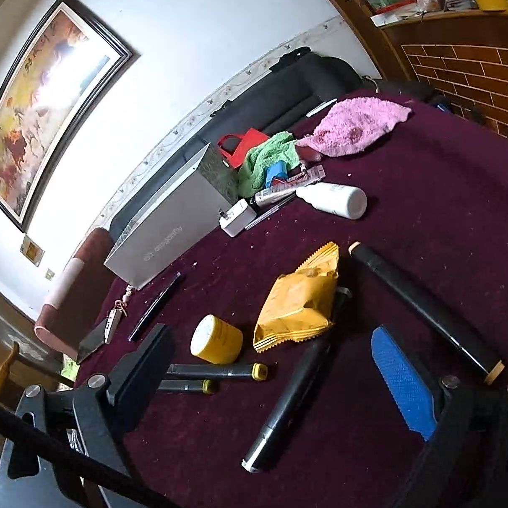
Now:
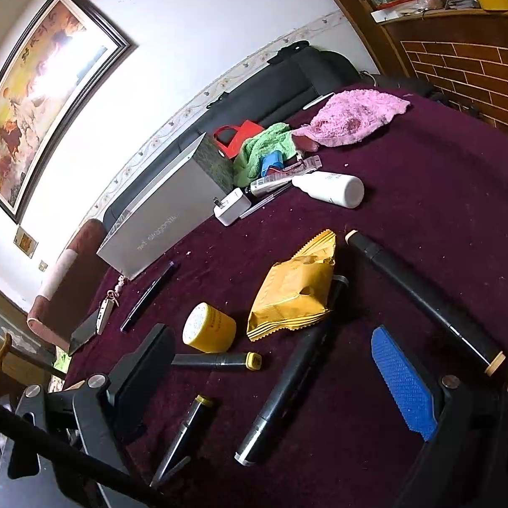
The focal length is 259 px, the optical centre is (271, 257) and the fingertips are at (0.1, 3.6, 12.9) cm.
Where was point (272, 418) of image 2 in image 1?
[278, 426]
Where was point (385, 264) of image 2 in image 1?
[387, 276]
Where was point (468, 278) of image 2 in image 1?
[467, 288]
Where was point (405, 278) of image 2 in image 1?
[406, 289]
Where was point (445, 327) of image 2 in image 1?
[444, 337]
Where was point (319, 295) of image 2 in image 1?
[322, 308]
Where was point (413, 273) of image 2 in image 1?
[414, 284]
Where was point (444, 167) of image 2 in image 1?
[446, 176]
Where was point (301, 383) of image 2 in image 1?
[305, 393]
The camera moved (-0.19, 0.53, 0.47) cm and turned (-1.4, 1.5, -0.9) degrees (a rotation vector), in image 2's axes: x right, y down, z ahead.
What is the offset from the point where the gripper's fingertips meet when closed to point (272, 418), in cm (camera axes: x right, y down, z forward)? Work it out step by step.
Same point in image 1: (278, 426)
Lens distortion: too large to triangulate
Depth ≈ 13.9 cm
Right of the camera ≈ 0.1 cm
Down from the camera ≈ 10.0 cm
From the fingertips = (right, down, depth) − fingertips = (0.1, 10.0, 13.9) − (0.1, 3.6, 12.9) = (0.0, 6.4, 1.0) cm
Between the fingers? no
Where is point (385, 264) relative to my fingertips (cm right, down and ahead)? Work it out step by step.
Same point in image 1: (387, 276)
Lens distortion: small
Without the rotation = (387, 276) rotated by (1.4, -1.5, 0.9) degrees = (379, 271)
Parallax in y = 271 − 264 = 7 px, too small to triangulate
Depth ≈ 15.9 cm
Right of the camera ≈ 7.5 cm
Down from the camera ≈ 0.5 cm
From the fingertips = (right, down, depth) − fingertips = (7.5, 0.5, 15.9) − (0.1, 3.6, 12.9) = (7.4, -3.1, 3.0) cm
Between the fingers? no
